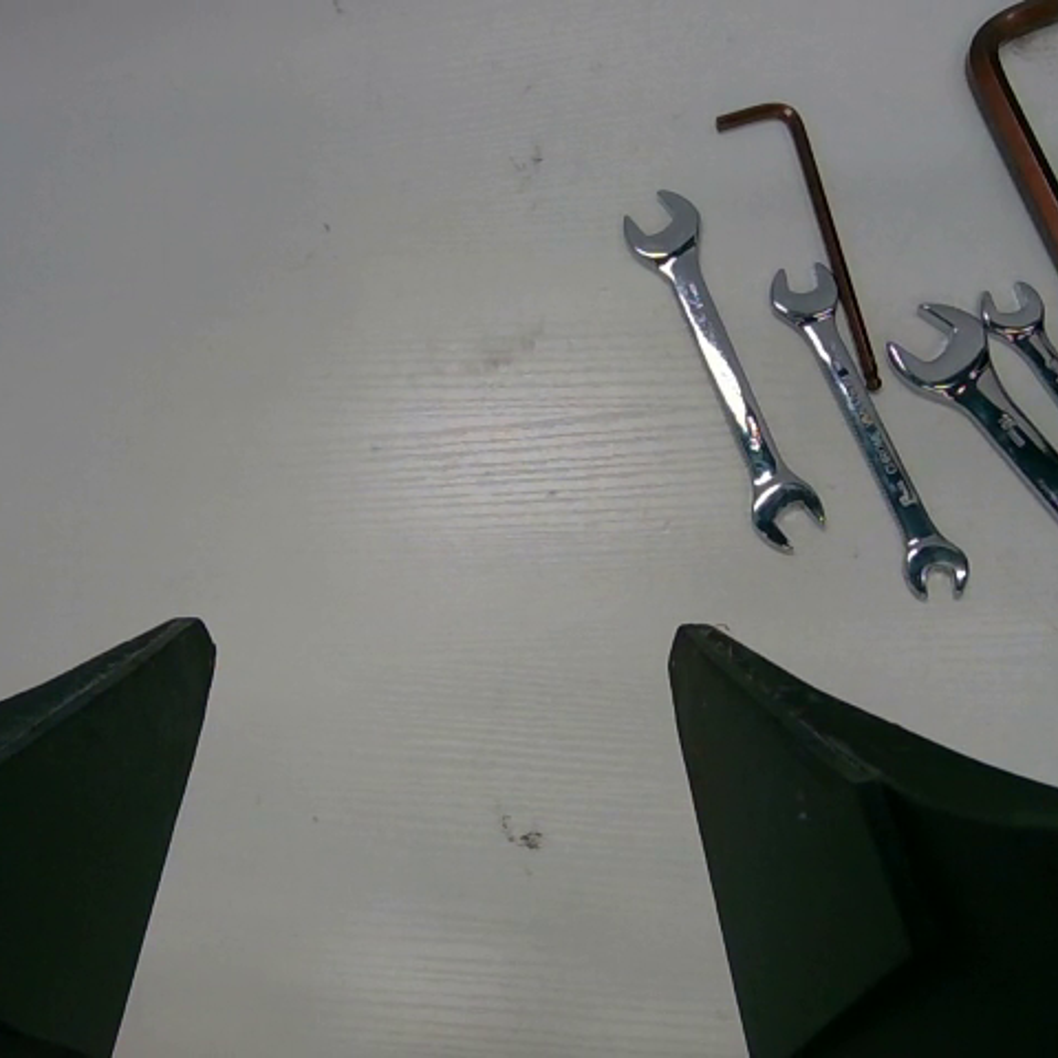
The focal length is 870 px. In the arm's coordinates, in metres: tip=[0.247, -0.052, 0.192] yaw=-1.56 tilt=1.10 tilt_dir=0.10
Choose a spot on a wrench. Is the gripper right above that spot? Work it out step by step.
Wrench: pixel (810, 309)
Where the gripper would land: (547, 686)
Offset right in the image ≈ 0.103 m
Offset up in the image ≈ 0.139 m
Image right, in the arm's axes = (cos(yaw), sin(yaw)) = (cos(-1.56), sin(-1.56)) = (0.011, -1.000)
Image up, in the arm's axes = (-sin(yaw), cos(yaw)) = (1.000, 0.011)
Move = offset right * image right + offset up * image up = 0.103 * (0.011, -1.000) + 0.139 * (1.000, 0.011) = (0.140, -0.101) m
Goal = tip + move = (0.247, -0.052) + (0.140, -0.101) = (0.387, -0.153) m
Length of the move = sqrt(0.140^2 + (-0.101)^2) = 0.173 m
Lined up (within 0.02 m)? 0.173 >= 0.02, so no
